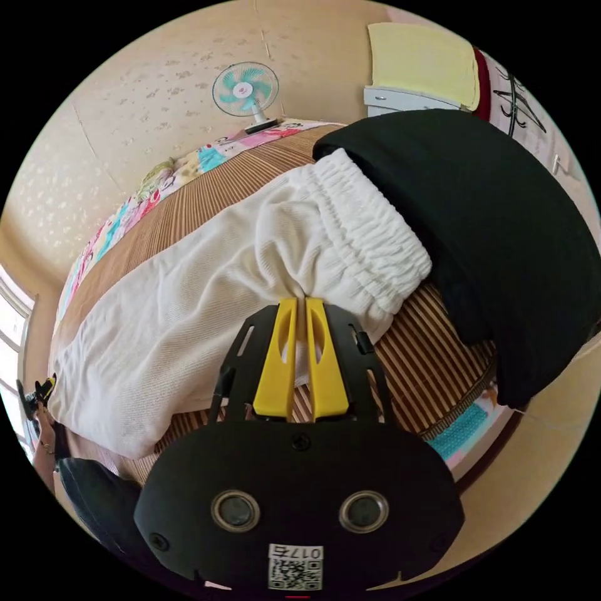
Taking point (268, 326) as the closer one, how much farther is point (430, 325)? Answer: 4.8 cm.
Taking point (410, 406) as the closer one, how much farther is point (301, 154)? Answer: 24.4 cm.
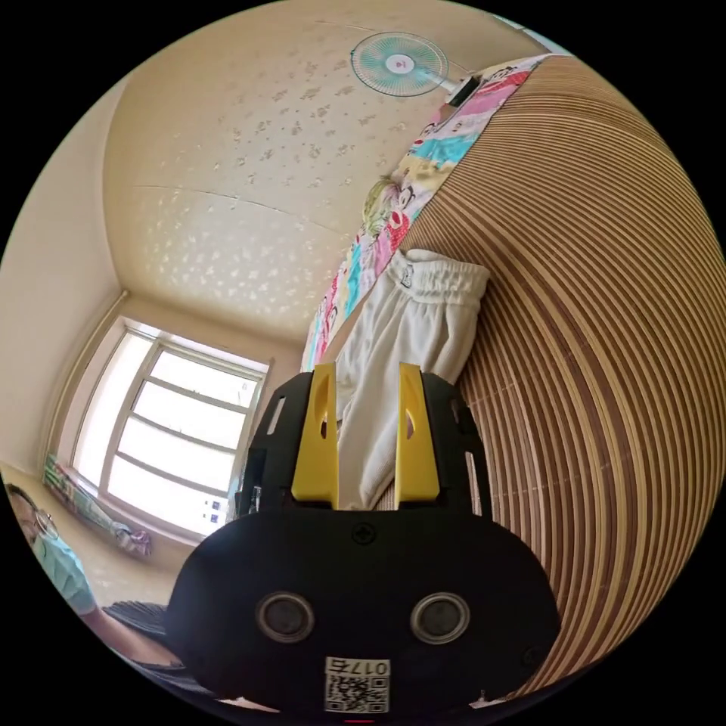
Taking point (265, 302) as the closer one, how much farther is point (249, 339)? Answer: 31.6 cm.
Taking point (357, 225) as the closer one, how much farther is point (321, 319)? Answer: 32.5 cm.
